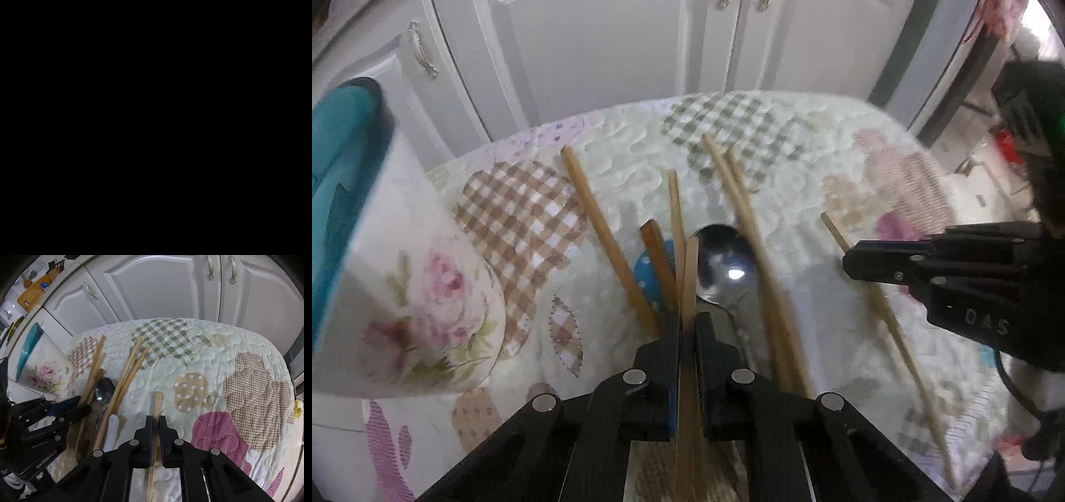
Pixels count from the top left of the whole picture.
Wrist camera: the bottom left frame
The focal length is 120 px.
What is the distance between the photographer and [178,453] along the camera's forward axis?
0.073 meters

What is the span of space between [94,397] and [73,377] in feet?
0.309

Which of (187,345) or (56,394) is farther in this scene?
(56,394)

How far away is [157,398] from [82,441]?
0.438ft

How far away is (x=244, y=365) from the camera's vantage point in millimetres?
118

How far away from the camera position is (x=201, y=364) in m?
0.136

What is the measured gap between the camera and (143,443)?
83mm

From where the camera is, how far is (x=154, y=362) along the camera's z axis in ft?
0.514

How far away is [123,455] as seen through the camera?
67mm

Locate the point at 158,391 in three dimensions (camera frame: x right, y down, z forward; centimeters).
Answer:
(0.6, 0.2, 13.8)

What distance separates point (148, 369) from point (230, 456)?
0.484 feet

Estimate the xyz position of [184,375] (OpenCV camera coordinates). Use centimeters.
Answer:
(3.7, -1.7, 13.8)

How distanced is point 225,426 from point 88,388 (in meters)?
0.192

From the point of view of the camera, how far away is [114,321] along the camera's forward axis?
1.597 feet

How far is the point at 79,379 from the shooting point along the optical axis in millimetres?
192

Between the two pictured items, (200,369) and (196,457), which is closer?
(196,457)

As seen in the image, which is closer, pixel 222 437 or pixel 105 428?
pixel 222 437
